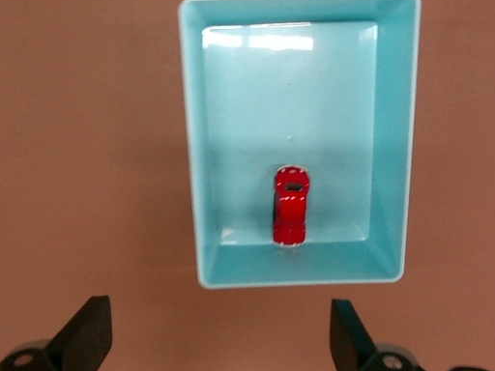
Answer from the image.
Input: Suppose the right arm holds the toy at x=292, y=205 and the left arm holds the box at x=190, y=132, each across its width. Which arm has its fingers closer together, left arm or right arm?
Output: right arm
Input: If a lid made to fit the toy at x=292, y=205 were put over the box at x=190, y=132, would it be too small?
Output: yes
